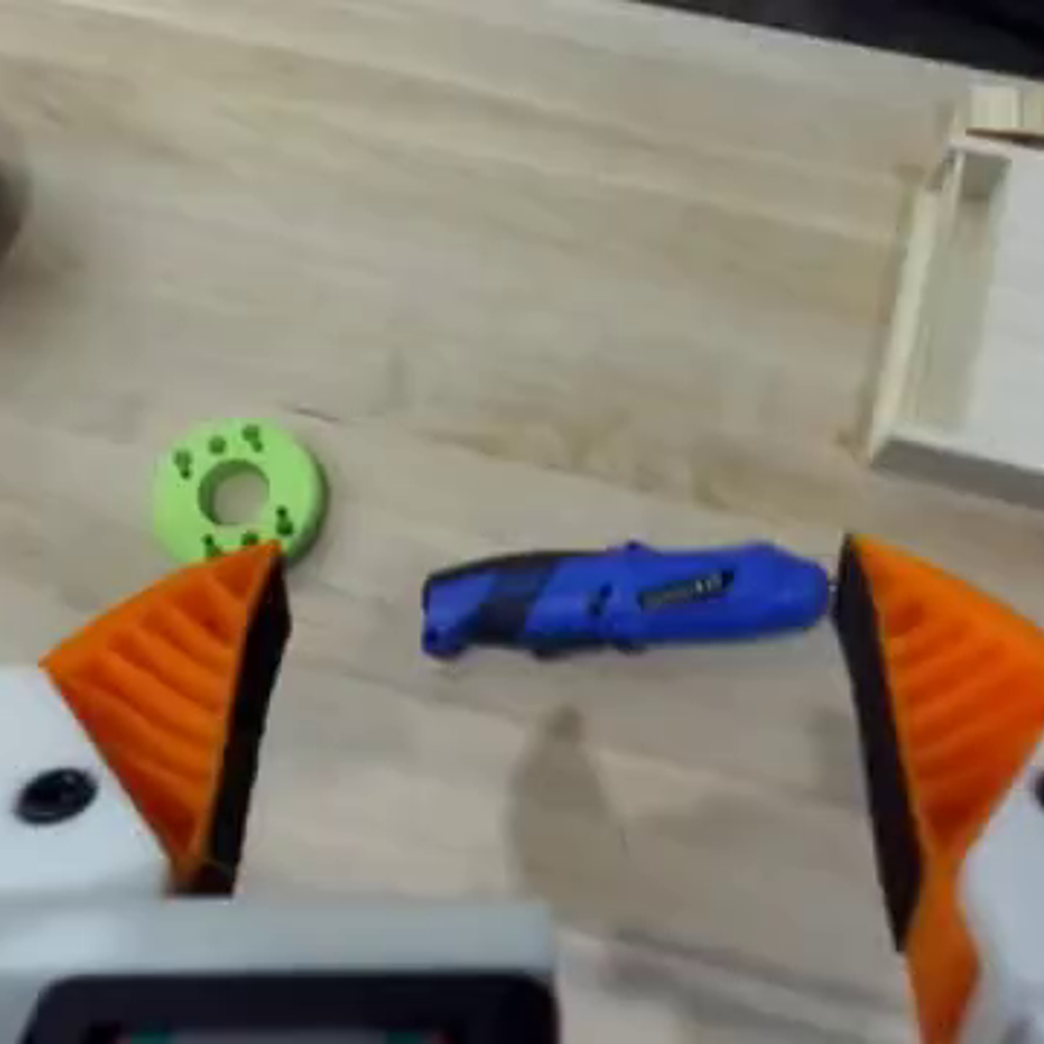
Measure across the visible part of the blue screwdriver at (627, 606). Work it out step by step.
Actual span ≈ 5.2 cm
Edge pixels: (625, 546), (629, 651)
Apparent span = √((629 − 625)² + (651 − 546)²) = 105 px
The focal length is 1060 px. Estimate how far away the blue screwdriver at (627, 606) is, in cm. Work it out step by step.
Distance = focal length × actual span / apparent span = 1060 × 5.2 / 105 = 52.5 cm
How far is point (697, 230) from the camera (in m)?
0.619
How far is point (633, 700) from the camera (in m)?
0.545
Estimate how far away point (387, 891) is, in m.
0.522
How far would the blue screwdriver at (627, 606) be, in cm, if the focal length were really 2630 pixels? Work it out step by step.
Distance = focal length × actual span / apparent span = 2630 × 5.2 / 105 = 130.2 cm
